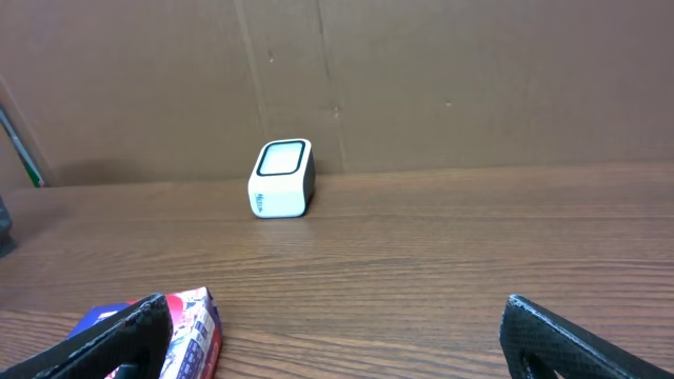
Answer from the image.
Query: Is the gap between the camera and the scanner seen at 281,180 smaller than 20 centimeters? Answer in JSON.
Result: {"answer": false}
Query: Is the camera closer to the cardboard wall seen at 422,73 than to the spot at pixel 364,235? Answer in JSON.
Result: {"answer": false}
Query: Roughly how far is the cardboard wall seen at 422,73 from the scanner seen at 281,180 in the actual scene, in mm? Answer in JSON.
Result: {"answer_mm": 283}
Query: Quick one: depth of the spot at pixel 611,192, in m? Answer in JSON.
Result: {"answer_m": 0.463}
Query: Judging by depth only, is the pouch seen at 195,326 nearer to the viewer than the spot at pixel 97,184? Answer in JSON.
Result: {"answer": true}
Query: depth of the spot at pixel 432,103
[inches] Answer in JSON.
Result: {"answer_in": 22.2}
